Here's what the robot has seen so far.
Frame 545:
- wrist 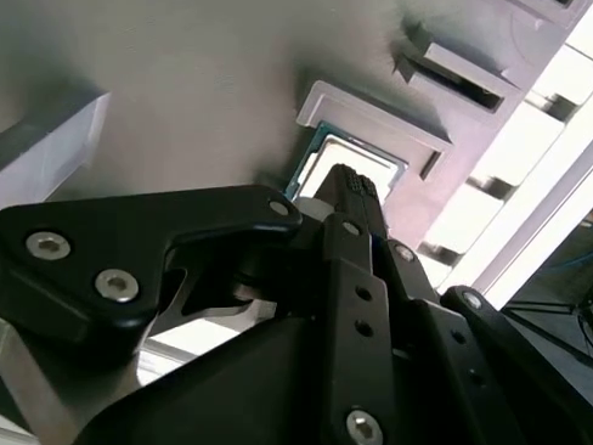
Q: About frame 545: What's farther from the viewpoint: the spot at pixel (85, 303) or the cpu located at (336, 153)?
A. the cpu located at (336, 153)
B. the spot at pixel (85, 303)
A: A. the cpu located at (336, 153)
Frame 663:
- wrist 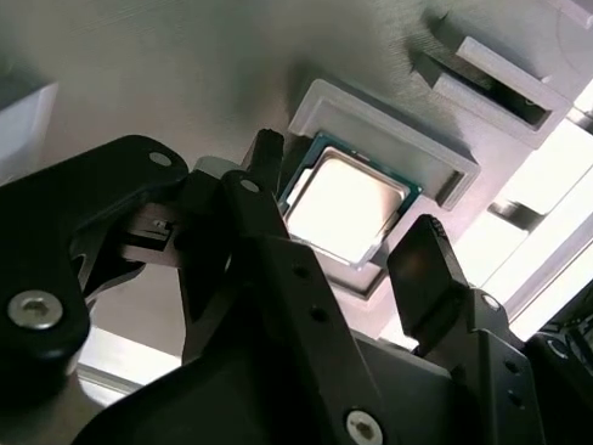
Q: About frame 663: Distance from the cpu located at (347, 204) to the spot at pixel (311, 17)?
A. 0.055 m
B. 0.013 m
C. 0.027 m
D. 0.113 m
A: A. 0.055 m
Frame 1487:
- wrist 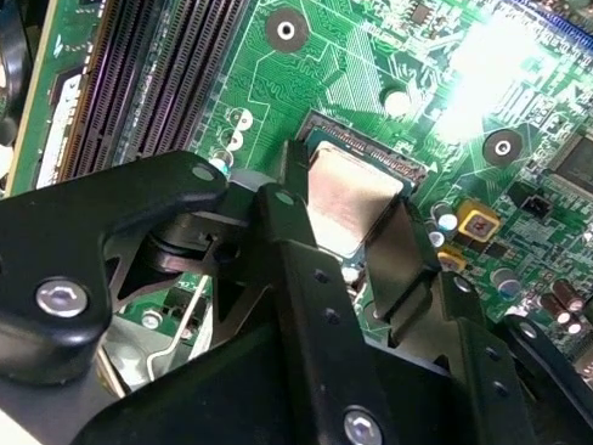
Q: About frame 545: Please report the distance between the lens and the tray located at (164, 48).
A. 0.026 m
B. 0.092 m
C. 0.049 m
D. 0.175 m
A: D. 0.175 m
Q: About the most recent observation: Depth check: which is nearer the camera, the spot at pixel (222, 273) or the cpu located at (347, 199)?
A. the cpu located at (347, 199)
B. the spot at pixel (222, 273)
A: B. the spot at pixel (222, 273)
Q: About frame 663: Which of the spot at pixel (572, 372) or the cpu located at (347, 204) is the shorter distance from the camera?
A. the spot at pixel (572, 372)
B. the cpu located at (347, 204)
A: A. the spot at pixel (572, 372)
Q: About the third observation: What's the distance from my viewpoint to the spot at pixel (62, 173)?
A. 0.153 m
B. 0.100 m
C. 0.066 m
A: A. 0.153 m
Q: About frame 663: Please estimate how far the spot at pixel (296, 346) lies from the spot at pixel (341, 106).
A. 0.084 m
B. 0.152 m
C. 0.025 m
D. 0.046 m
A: A. 0.084 m
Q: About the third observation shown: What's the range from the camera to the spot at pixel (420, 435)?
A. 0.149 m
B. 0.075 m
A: B. 0.075 m
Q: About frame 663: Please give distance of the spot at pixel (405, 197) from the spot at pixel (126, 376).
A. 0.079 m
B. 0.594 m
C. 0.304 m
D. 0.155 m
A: D. 0.155 m
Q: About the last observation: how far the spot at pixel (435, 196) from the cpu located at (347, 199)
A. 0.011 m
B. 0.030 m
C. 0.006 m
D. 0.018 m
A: B. 0.030 m
